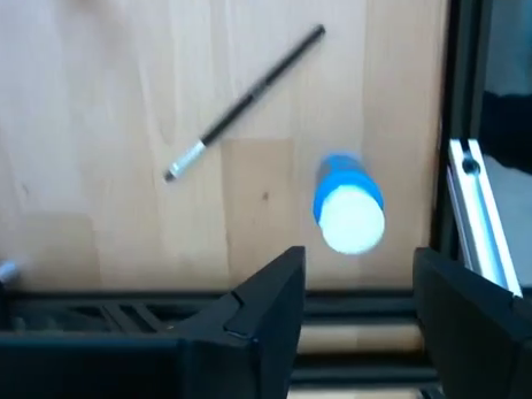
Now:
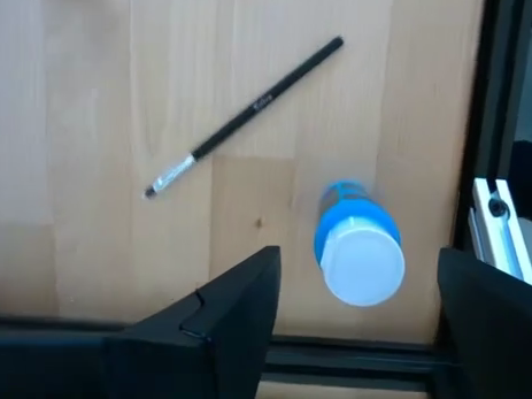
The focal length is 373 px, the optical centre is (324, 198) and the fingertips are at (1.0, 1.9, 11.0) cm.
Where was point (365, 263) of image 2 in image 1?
[354, 222]
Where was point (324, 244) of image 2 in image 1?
[321, 210]
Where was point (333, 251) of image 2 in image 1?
[329, 216]
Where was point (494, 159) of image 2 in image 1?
[466, 123]
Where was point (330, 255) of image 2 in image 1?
[326, 220]
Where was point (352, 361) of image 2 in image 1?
[355, 303]
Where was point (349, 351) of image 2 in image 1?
[353, 296]
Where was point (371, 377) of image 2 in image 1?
[371, 315]
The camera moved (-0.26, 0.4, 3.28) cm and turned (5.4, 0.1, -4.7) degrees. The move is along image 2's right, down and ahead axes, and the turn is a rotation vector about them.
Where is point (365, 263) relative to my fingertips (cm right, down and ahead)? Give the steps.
Match in image 1: (354, 222)
Lens distortion: small
With the camera's turn undone = (354, 222) rotated by (-5.4, -0.1, 4.7) degrees = (350, 260)
Shift in x = 350 - 365 = -15 px
Pixels from centre = 350 - 324 = 26 px
Depth = (focal length · move right - pixels from centre · move ahead) / shift = (373 · (-0.26) - 26 · 3.28) / (-15) = (-96.98 - 85.28) / (-15) = -182.26 / (-15) = 12.2 cm
Right of the camera = (x - centre x) · depth / focal length = (365 - 324) · 12.2 / 373 = 1.3 cm
Down from the camera = (y - centre y) · depth / focal length = (263 - 198) · 12.2 / 373 = 2.1 cm
From the fingertips = (right, down, depth) - fingertips = (1.3, 2.1, 12.2) - (1.0, 1.9, 11.0) = (0.3, 0.2, 1.2) cm
Is that point where the fingertips would close? maybe
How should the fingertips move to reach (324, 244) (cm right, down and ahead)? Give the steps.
Match in image 1: (321, 210)
Lens distortion: small
With the camera's turn undone = (321, 210) rotated by (-5.4, -0.1, 4.7) degrees = (318, 245)
Shift in x = 318 - 324 = -6 px, too small to triangulate
Depth ≈ 14.0 cm
Right of the camera = (x - centre x) · depth / focal length = (324 - 324) · 14.0 / 373 = 0.0 cm
Down from the camera = (y - centre y) · depth / focal length = (244 - 198) · 14.0 / 373 = 1.7 cm
From the fingertips = (right, down, depth) - fingertips = (0.0, 1.7, 14.0) - (1.0, 1.9, 11.0) = (-1.0, -0.2, 3.0) cm
Is that point where the fingertips would close? no
